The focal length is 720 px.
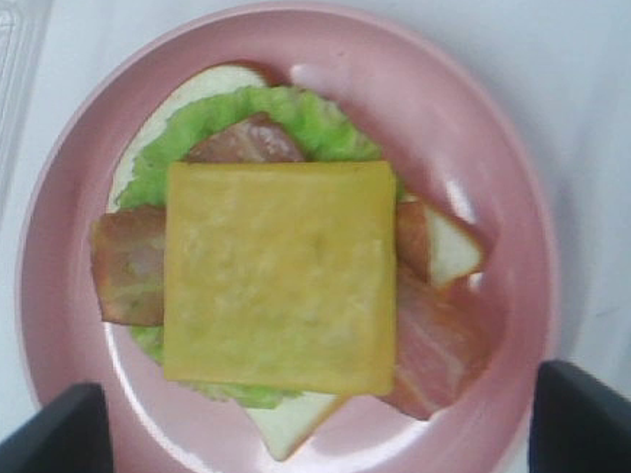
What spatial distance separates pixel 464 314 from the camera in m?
0.268

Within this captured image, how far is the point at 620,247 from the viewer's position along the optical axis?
10.33 inches

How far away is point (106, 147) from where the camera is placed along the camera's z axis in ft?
0.955

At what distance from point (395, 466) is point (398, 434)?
0.012 m

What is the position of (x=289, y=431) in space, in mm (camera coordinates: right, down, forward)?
(-10, 72, 267)

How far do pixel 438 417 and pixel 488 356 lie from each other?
3.1cm

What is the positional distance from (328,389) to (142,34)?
17.0 centimetres

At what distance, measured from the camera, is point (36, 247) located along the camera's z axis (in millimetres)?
287

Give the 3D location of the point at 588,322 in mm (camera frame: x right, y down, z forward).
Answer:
(99, 31, 265)

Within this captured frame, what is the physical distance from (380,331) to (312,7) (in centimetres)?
11.6

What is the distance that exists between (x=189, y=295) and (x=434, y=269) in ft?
0.288

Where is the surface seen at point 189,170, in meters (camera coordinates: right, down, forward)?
(-0.045, -0.024, 0.261)

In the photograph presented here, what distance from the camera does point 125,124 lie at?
0.946 ft

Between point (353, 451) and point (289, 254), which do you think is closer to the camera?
point (289, 254)

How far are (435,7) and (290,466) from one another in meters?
0.186

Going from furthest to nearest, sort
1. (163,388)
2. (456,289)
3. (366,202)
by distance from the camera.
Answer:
(163,388) → (456,289) → (366,202)

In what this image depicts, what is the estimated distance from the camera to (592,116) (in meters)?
0.264

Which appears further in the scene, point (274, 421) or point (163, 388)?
point (163, 388)

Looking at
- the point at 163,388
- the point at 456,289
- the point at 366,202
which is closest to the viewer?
the point at 366,202

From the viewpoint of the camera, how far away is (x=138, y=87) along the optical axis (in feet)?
0.925

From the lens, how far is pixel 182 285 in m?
0.263

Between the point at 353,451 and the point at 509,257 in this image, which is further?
the point at 353,451

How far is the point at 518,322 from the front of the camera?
0.832ft
